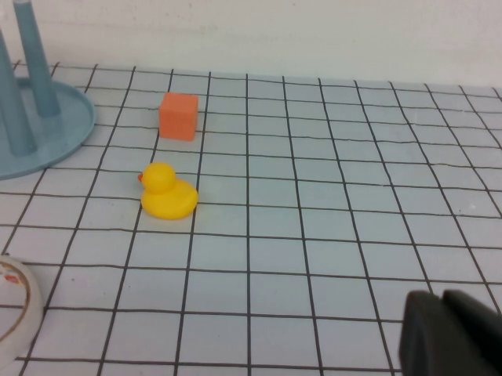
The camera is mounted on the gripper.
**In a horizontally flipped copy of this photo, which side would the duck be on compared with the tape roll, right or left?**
left

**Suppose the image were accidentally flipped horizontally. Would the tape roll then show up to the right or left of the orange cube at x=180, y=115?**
right

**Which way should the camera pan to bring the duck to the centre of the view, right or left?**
left

